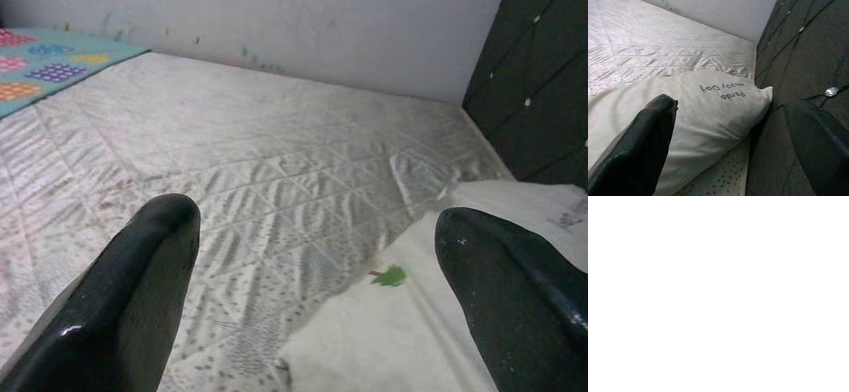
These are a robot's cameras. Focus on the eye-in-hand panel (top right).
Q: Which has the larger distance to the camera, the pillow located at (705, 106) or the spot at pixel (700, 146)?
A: pillow located at (705, 106)
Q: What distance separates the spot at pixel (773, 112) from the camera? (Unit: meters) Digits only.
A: 0.461
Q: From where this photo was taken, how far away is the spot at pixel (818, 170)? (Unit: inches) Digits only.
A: 2.8
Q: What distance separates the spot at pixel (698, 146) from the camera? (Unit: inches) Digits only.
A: 13.5
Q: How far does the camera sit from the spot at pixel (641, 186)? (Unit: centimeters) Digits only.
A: 6.2
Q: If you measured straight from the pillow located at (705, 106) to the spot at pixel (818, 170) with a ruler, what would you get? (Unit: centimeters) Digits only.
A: 33.7
